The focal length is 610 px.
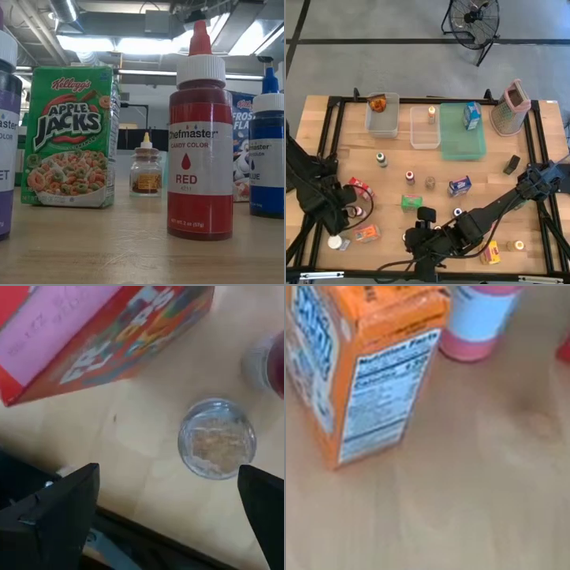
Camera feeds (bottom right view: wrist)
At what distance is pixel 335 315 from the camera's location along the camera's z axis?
242mm

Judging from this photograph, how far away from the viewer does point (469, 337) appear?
14.08 inches

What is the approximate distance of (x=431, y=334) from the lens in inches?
9.98

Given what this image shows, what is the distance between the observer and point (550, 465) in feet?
1.169

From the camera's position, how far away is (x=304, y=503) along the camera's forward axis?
318mm

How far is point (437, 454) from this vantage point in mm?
347

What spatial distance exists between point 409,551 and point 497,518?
5.0cm

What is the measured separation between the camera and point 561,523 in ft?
1.120

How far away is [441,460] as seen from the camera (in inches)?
13.60

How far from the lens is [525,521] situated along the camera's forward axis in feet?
1.109

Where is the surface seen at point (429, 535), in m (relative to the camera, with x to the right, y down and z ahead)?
(0.000, 0.055, 0.324)

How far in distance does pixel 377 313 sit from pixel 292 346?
97 millimetres

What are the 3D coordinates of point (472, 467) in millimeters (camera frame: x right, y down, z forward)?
(22, 22, 347)

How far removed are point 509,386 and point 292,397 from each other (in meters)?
0.121

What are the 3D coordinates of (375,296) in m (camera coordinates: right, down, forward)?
(-0.020, -0.047, 0.231)
